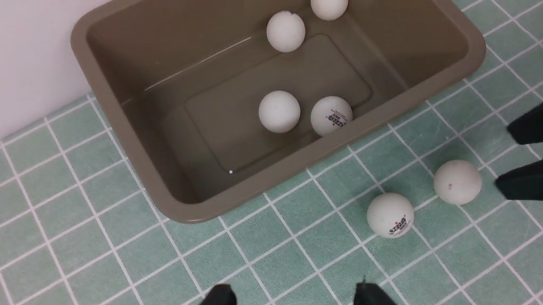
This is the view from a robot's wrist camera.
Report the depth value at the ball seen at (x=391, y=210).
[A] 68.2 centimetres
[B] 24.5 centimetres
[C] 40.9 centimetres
C

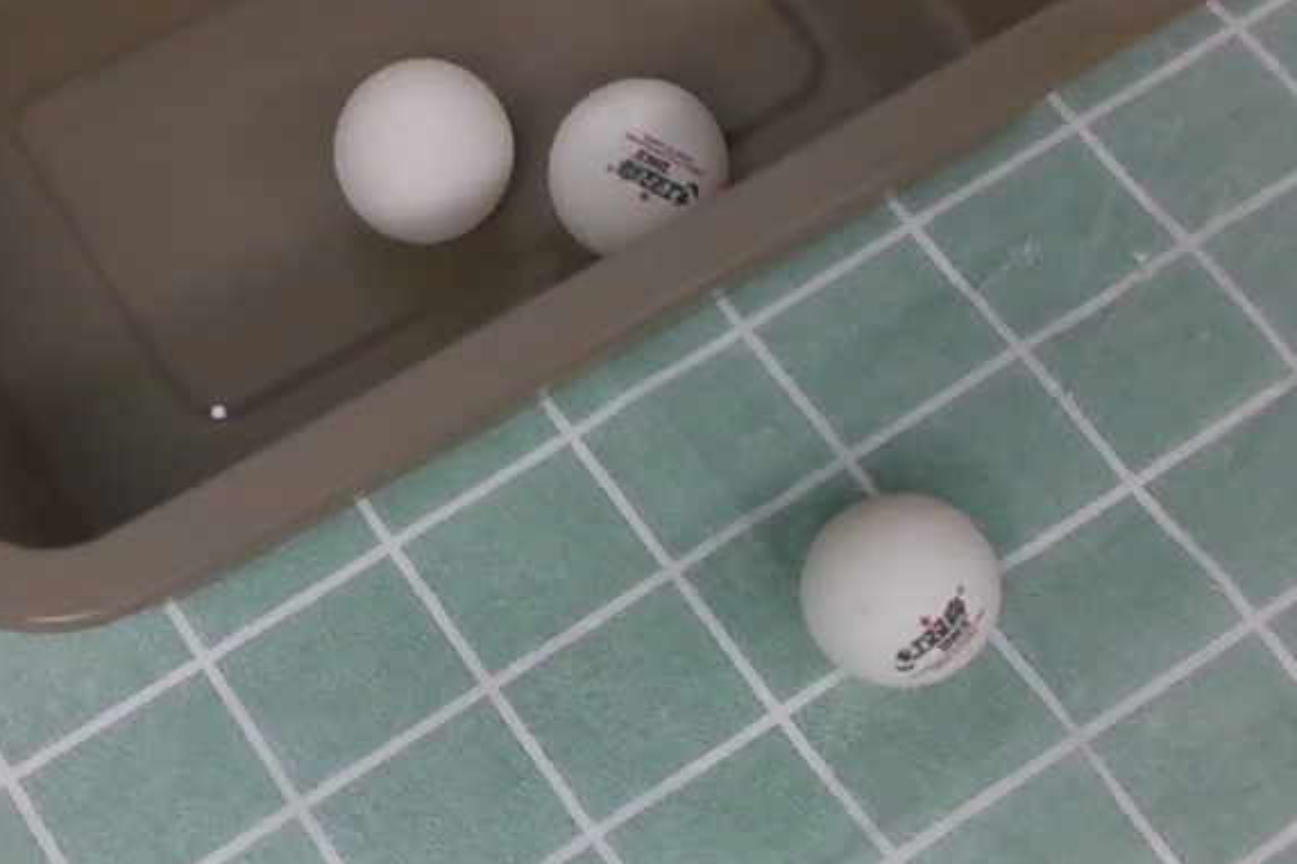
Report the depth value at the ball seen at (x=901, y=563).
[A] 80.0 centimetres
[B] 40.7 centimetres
B

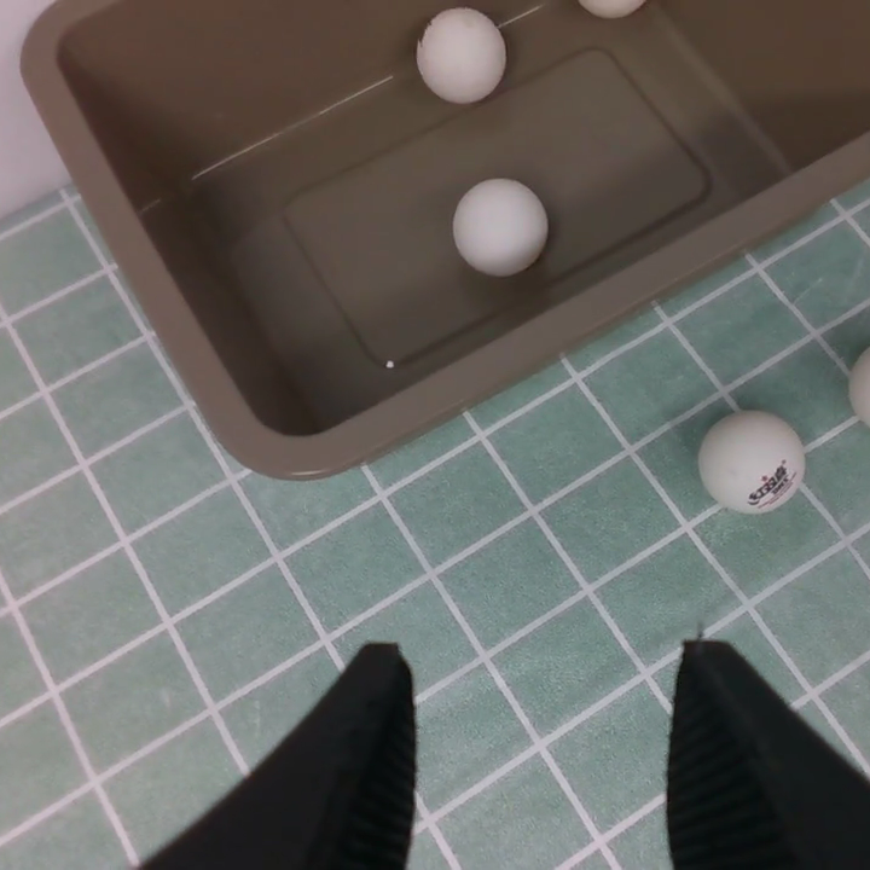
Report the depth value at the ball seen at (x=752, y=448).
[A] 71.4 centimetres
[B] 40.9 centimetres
B

